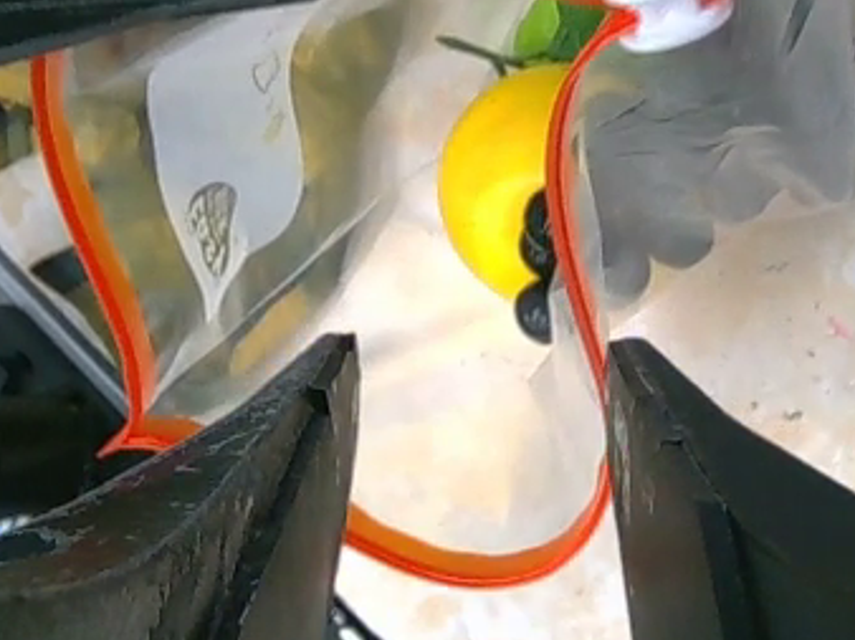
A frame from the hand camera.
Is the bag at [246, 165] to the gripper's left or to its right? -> left
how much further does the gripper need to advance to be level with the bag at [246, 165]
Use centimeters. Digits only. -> 9.5
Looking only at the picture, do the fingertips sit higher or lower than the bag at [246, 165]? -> lower
